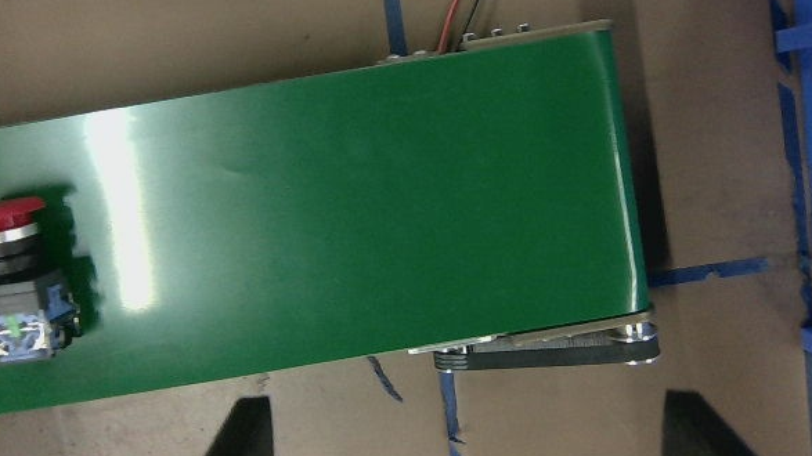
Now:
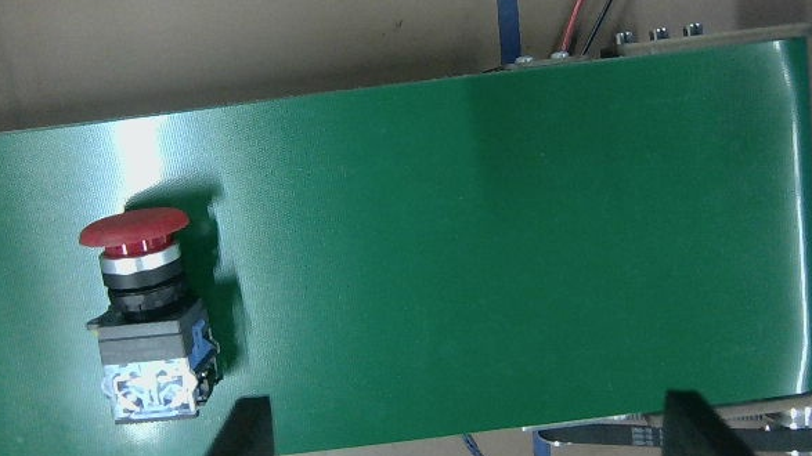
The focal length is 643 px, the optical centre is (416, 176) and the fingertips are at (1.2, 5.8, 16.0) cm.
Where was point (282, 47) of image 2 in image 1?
[211, 59]
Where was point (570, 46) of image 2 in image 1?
[446, 48]
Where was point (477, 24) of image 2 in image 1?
[371, 34]
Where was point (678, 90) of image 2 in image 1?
[511, 76]
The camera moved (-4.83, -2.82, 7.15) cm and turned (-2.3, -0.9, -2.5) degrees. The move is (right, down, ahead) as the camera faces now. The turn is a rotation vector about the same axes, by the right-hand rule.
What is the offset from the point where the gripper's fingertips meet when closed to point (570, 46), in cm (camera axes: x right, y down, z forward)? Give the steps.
Same point in image 1: (446, 48)
Lens distortion: small
Corrected for the turn = (446, 48) rotated by (2.3, 0.9, 2.5) degrees = (463, 22)
Shift in x = 463 - 570 = -107 px
Pixels from centre = 463 - 416 = 47 px
Depth = (focal length · move right - pixels from centre · move ahead) / shift = (643 · (-4.83) - 47 · 7.15) / (-107) = (-3105.69 - 336.05) / (-107) = -3441.74 / (-107) = 32.2 cm
Right of the camera = (x - centre x) · depth / focal length = (570 - 416) · 32.2 / 643 = 7.7 cm
Down from the camera = (y - centre y) · depth / focal length = (46 - 176) · 32.2 / 643 = -6.5 cm
From the fingertips = (right, down, depth) - fingertips = (7.7, -6.5, 32.2) - (1.2, 5.8, 16.0) = (6.5, -12.3, 16.2) cm
Is that point where the fingertips would close? no
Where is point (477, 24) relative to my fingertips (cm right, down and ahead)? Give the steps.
Same point in image 1: (371, 34)
Lens distortion: small
Corrected for the turn = (371, 34) rotated by (2.3, 0.9, 2.5) degrees = (388, 5)
Shift in x = 388 - 477 = -89 px
Pixels from centre = 388 - 416 = -28 px
Depth = (focal length · move right - pixels from centre · move ahead) / shift = (643 · (-4.83) - (-28) · 7.15) / (-89) = (-3105.69 - (-200.2)) / (-89) = -2905.49 / (-89) = 32.6 cm
Right of the camera = (x - centre x) · depth / focal length = (477 - 416) · 32.6 / 643 = 3.1 cm
Down from the camera = (y - centre y) · depth / focal length = (24 - 176) · 32.6 / 643 = -7.7 cm
From the fingertips = (right, down, depth) - fingertips = (3.1, -7.7, 32.6) - (1.2, 5.8, 16.0) = (1.9, -13.5, 16.6) cm
Is that point where the fingertips would close? no
